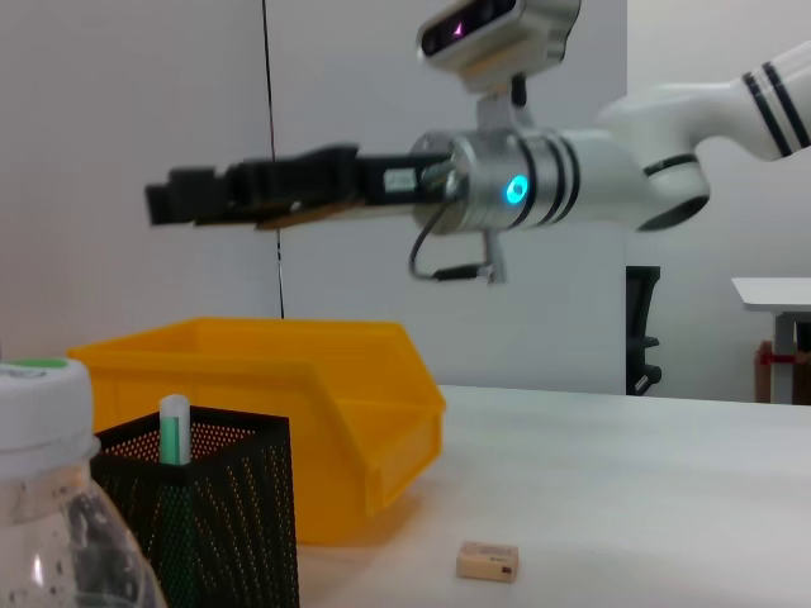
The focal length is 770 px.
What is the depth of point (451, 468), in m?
0.600
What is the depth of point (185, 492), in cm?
30.8
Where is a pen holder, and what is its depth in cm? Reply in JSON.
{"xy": [212, 525], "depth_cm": 32.2}
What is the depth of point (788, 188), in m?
2.387
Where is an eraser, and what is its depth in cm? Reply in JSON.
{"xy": [488, 563], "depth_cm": 42.6}
